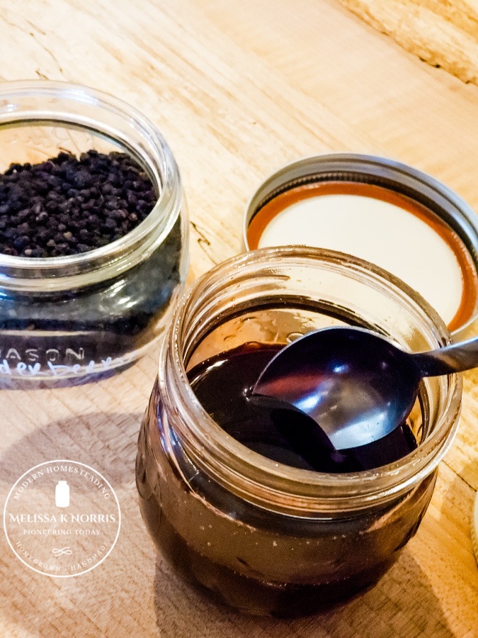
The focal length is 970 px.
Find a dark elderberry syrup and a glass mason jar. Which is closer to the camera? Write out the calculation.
Dark elderberry syrup: at (281, 424), depth ≈ 29.7 cm
Glass mason jar: at (258, 493), depth ≈ 26.1 cm
Depths: 26.1 < 29.7
Closer to the camera: glass mason jar
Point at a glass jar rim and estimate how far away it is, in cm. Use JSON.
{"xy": [280, 476], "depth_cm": 25.2}
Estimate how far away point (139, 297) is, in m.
0.369
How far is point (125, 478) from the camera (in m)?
0.356
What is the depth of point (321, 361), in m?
0.298
